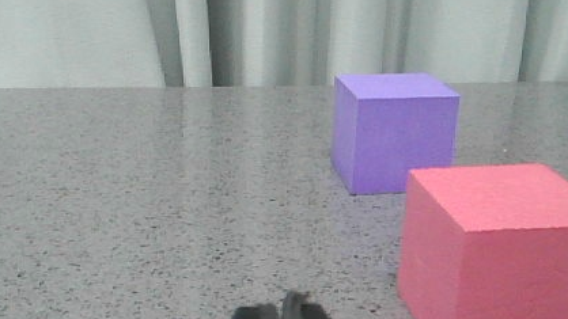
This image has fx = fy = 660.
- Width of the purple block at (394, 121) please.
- approx. 7.7 cm
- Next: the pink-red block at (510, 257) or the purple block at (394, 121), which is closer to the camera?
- the pink-red block
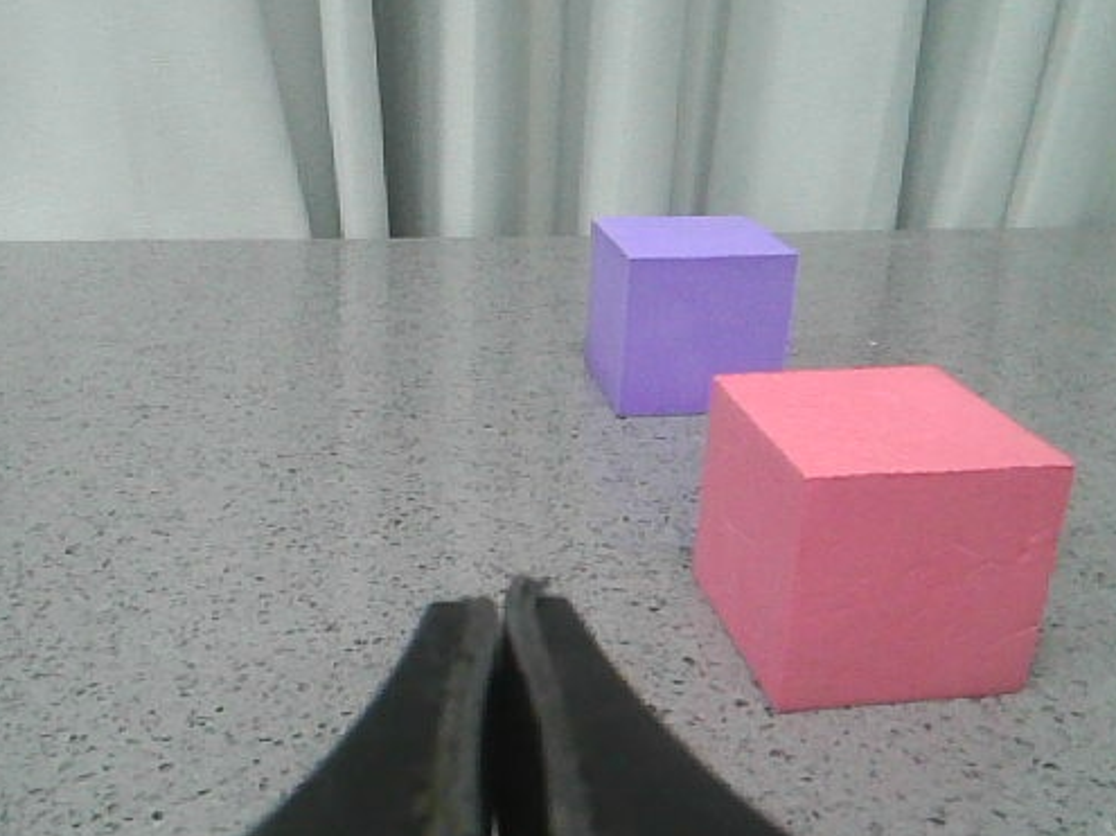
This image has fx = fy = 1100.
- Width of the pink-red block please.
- approx. 8.4 cm
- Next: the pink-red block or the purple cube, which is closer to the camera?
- the pink-red block
